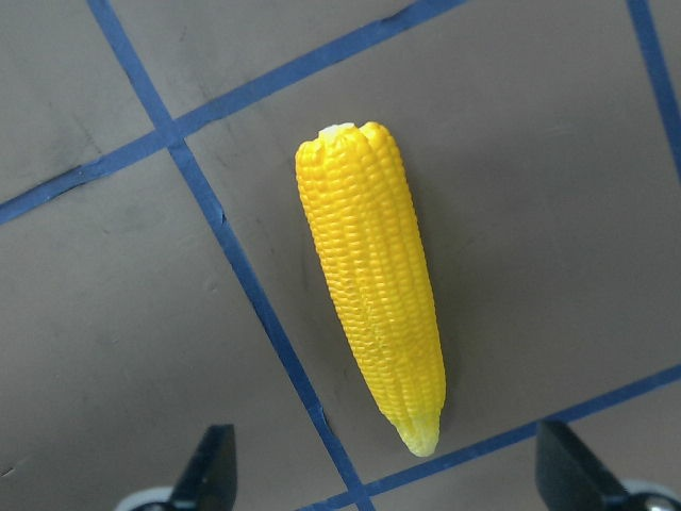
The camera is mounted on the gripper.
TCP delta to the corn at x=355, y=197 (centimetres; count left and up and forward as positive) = (0.7, 7.8, 6.6)
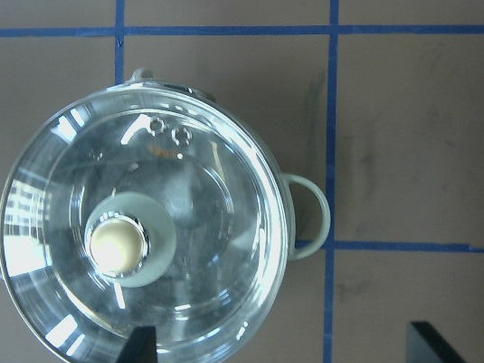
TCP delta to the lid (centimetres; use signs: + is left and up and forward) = (8.6, 1.9, 14.0)
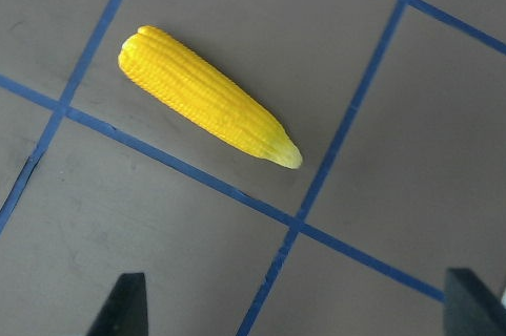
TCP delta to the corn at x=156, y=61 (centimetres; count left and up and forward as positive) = (9.4, 7.0, 25.5)
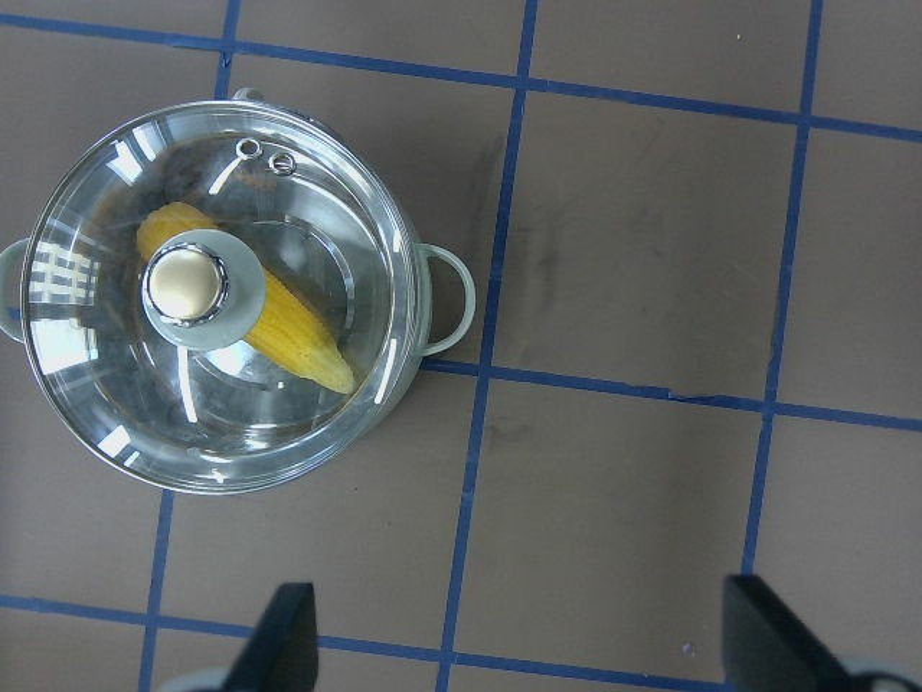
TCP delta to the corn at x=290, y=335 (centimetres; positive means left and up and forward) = (13.2, 3.8, 29.9)
